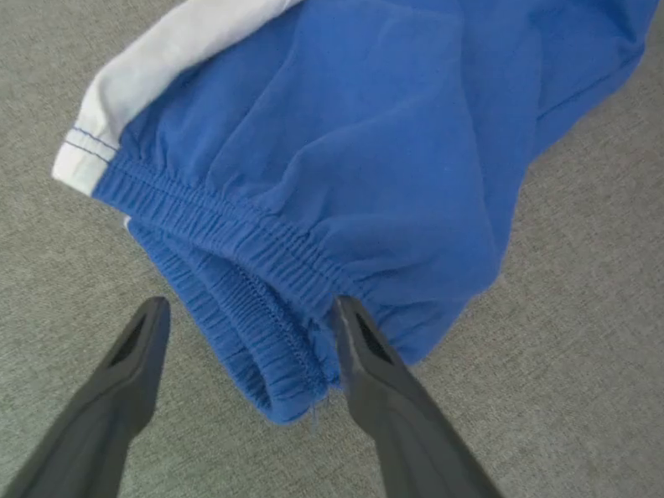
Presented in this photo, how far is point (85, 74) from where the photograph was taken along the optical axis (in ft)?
0.552

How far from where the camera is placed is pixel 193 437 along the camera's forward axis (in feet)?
0.442

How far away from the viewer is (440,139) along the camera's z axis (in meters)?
0.148

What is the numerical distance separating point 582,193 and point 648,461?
113 mm

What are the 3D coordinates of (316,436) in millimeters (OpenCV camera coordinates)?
(-6, 66, 145)

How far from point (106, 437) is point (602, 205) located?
0.208 m

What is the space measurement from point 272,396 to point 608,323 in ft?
0.468

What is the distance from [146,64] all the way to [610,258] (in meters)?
0.200

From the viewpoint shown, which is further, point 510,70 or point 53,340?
point 510,70

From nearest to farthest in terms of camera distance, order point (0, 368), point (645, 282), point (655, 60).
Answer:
point (0, 368), point (645, 282), point (655, 60)

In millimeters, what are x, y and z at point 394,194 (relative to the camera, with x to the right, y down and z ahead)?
(20, -18, 143)

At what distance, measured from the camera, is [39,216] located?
5.66 inches

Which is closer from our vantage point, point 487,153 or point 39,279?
point 39,279

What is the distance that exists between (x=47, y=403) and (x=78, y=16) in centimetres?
17.7

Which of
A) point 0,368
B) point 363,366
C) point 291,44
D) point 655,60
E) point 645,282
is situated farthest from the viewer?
point 655,60

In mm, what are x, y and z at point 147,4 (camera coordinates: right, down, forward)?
(-90, -120, 187)

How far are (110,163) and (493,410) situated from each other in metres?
0.163

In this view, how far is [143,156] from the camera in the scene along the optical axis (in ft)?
0.430

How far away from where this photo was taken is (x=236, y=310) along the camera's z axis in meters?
0.129

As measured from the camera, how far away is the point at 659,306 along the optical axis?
0.629ft

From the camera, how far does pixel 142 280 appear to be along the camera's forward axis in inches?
5.67

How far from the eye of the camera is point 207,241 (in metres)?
0.125
